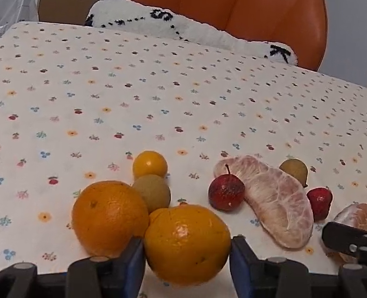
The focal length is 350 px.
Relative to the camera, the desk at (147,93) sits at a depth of 34.0 cm.
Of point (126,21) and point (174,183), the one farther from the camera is point (126,21).
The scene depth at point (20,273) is 8.9 cm.
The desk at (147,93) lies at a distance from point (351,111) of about 30.6 cm.
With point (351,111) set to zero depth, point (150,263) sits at -32.4 cm.
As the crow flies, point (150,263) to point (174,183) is 11.0 cm.
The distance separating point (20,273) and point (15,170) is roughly 14.3 cm.
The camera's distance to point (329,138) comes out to 37.2 cm.
